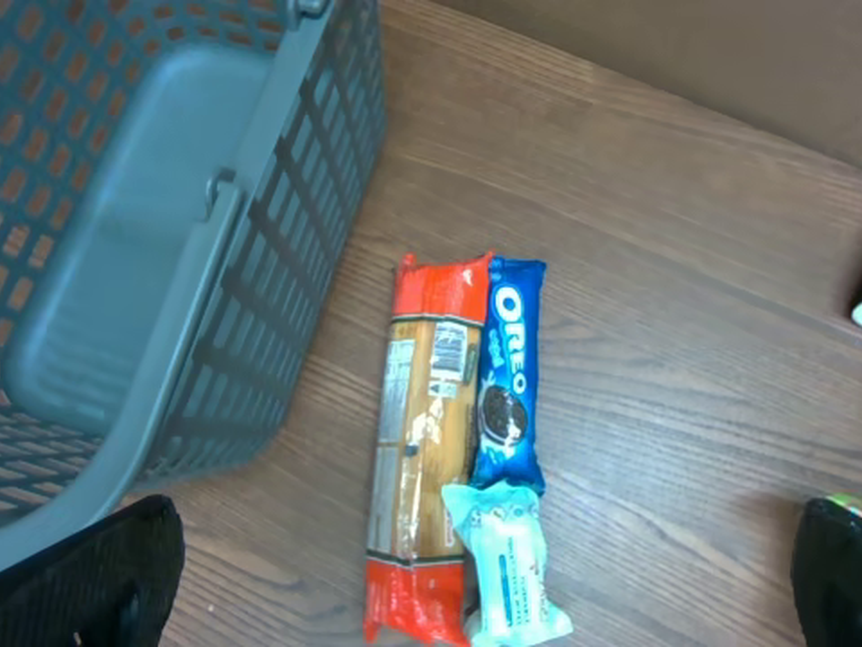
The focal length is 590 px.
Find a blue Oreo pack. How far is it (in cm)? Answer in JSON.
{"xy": [507, 365], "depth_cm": 46.3}
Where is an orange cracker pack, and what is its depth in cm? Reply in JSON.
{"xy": [424, 457], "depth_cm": 43.0}
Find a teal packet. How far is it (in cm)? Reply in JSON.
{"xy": [496, 520], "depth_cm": 42.1}
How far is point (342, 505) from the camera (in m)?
0.469
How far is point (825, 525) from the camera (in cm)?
8.2
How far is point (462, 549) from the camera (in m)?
0.437
